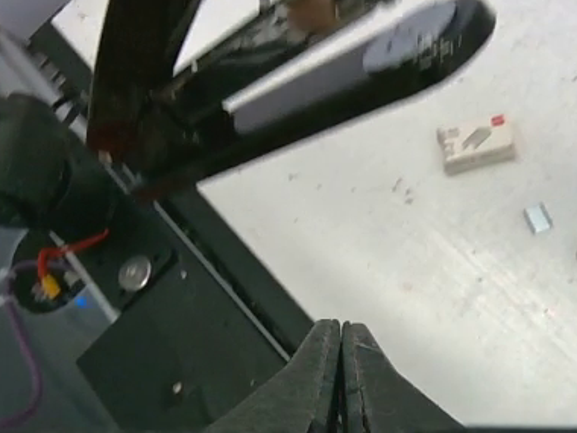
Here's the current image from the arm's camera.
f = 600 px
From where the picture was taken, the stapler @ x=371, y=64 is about 163 millimetres away.
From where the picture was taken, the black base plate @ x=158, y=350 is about 483 millimetres away.
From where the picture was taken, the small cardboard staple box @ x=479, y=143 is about 424 millimetres away.
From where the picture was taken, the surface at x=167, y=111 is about 200 millimetres away.
